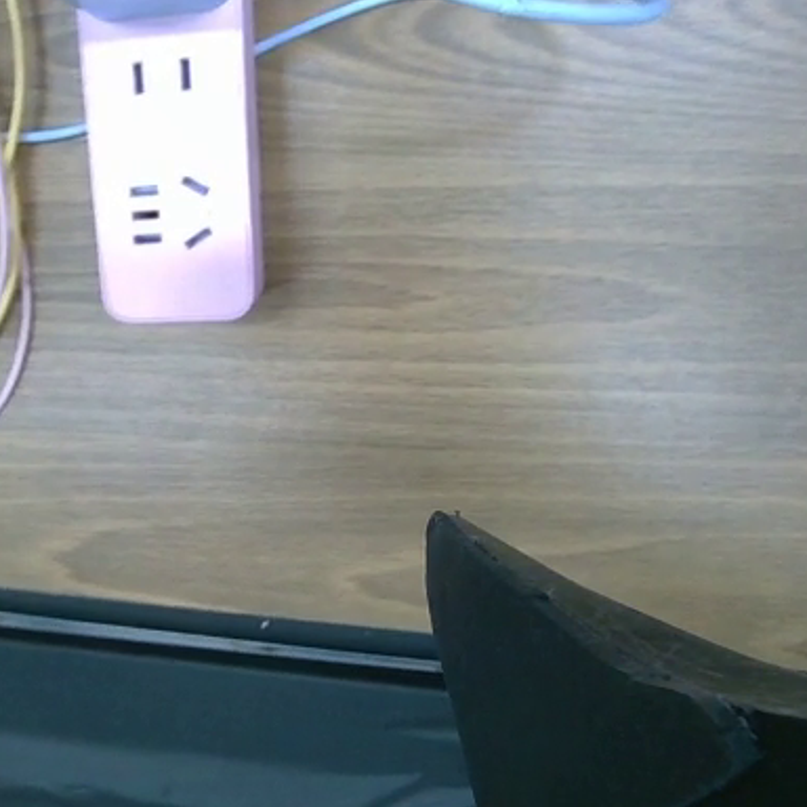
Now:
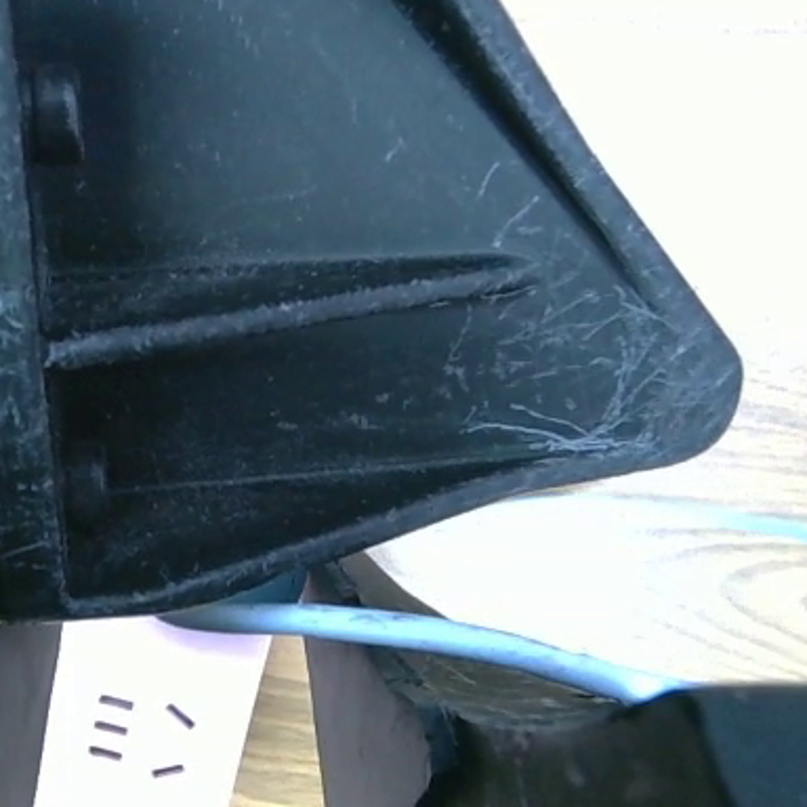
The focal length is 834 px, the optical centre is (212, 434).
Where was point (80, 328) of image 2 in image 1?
out of view
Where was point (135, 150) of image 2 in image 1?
out of view
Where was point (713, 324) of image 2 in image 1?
out of view
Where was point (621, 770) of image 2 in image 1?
on the gripper
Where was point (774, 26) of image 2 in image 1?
out of view
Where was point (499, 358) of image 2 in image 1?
out of view
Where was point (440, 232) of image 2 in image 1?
out of view
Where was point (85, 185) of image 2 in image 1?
out of view
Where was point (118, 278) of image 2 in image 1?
out of view
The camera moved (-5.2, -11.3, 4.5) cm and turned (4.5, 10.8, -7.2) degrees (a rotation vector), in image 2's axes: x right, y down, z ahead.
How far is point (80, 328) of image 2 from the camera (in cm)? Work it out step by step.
Match in image 1: out of view, so can't triangulate
Depth by eye ≈ 6.2 cm
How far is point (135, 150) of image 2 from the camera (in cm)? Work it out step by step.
Match in image 1: out of view, so can't triangulate
Depth by eye ≈ 6.3 cm
